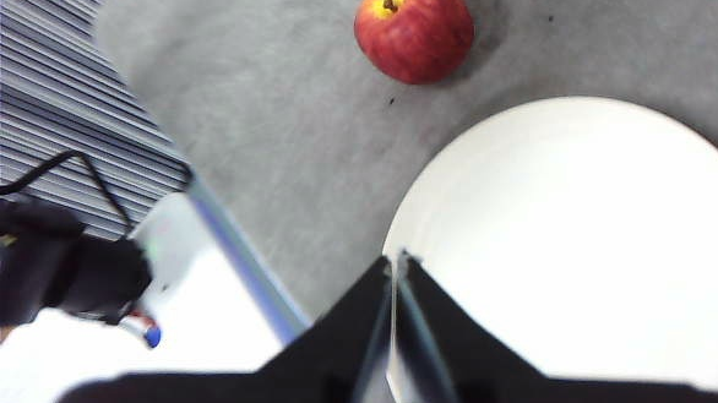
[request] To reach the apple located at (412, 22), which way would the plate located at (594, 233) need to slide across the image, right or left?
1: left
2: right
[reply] 1
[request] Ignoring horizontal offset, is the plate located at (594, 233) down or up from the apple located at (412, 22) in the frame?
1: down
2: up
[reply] 1
